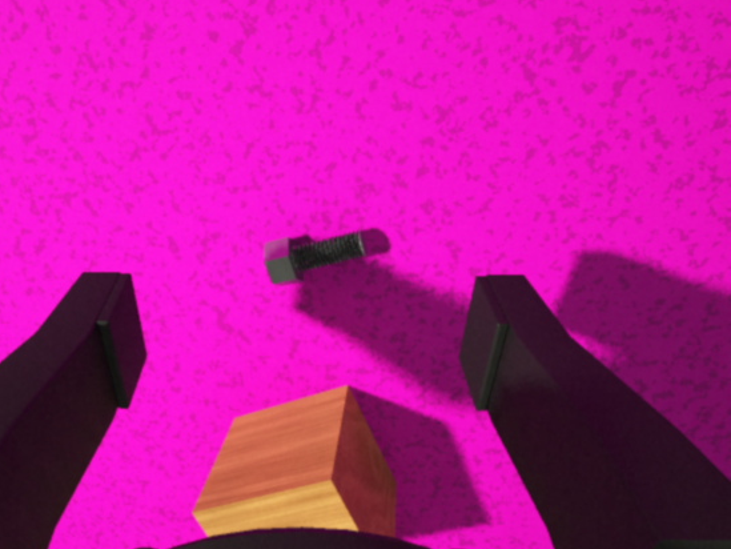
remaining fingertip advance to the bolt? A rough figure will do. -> 35 millimeters
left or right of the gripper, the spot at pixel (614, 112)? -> right
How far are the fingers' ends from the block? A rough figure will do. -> 53 millimeters
